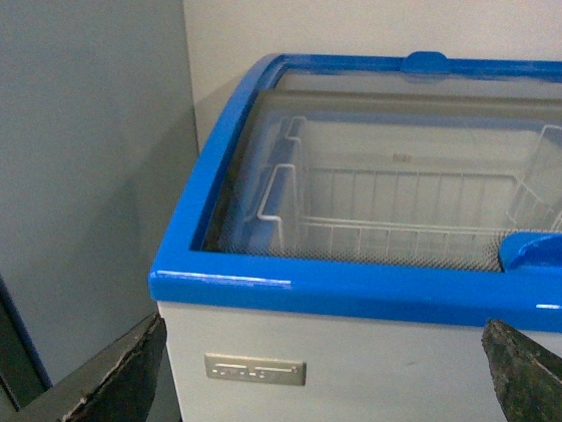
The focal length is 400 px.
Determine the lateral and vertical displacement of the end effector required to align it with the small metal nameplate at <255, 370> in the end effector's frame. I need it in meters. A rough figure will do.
0.03 m to the left, 0.15 m down

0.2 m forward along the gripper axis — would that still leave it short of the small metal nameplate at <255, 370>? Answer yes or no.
No

